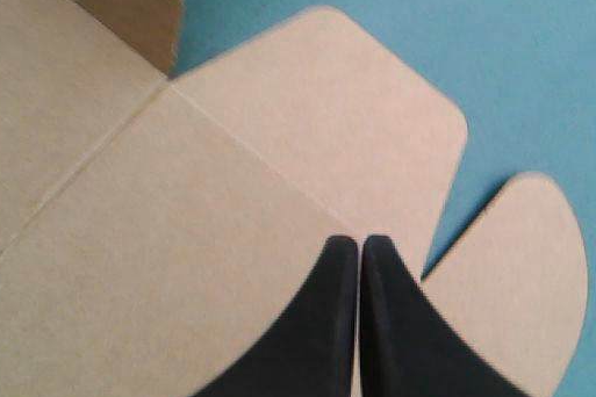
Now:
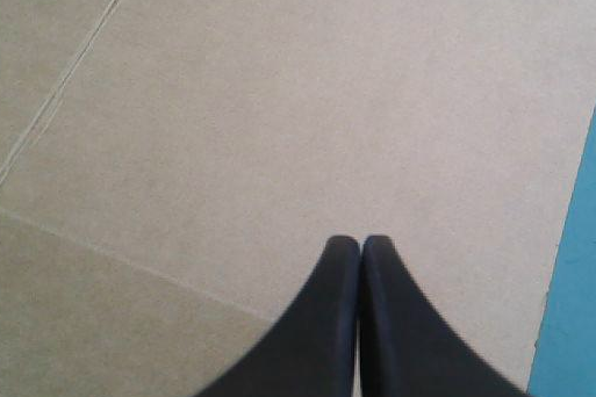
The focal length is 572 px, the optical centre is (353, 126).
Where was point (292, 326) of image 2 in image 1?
on the gripper
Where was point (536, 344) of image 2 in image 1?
out of view
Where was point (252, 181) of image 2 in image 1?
out of view
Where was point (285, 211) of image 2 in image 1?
out of view
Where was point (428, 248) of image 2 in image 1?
out of view
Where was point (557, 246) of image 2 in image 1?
out of view
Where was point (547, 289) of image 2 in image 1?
out of view
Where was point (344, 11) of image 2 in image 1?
hidden
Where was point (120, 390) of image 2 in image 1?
out of view
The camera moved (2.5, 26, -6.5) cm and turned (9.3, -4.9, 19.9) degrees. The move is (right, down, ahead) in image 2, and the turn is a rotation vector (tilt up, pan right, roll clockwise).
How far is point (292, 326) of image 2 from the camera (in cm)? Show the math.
Same point in image 1: it moves with the camera, so can't triangulate
Estimated depth ~ 8.3 cm
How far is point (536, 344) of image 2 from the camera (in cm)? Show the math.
Same point in image 1: out of view, so can't triangulate
Estimated depth ~ 28.2 cm
